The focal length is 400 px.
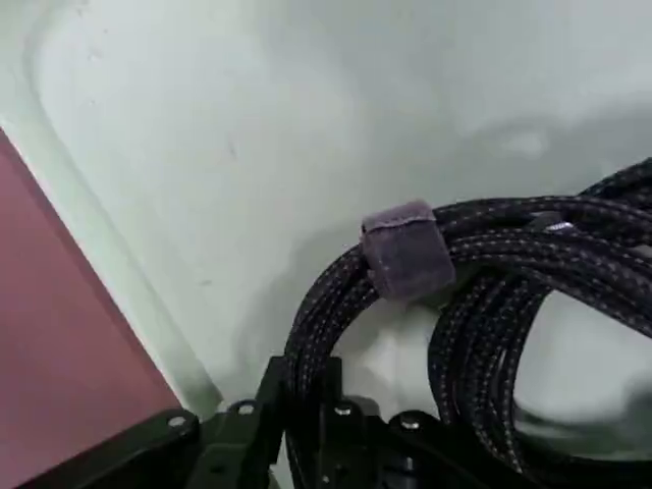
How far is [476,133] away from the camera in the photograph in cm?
14.7

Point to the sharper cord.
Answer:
(508,239)

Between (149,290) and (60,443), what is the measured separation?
0.253 ft

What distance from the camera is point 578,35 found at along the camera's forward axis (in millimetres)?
142

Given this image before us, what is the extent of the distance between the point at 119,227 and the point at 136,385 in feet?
0.21

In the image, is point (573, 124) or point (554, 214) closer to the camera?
point (554, 214)

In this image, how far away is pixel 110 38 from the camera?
5.48 inches

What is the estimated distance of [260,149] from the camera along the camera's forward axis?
5.75 inches

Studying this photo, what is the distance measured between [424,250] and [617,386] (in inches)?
3.72

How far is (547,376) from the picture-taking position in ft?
0.45

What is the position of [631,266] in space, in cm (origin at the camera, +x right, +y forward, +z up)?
(7.8, 10.1, -0.4)

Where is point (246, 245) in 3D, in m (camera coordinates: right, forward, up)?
(-0.031, 0.151, 0.002)

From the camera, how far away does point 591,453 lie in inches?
5.55

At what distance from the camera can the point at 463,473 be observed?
84 millimetres

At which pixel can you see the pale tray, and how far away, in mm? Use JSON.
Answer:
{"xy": [203, 121], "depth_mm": 144}

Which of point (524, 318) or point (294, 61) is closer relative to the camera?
point (524, 318)

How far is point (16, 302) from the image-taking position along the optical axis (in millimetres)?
153

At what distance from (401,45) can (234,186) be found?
0.08 metres
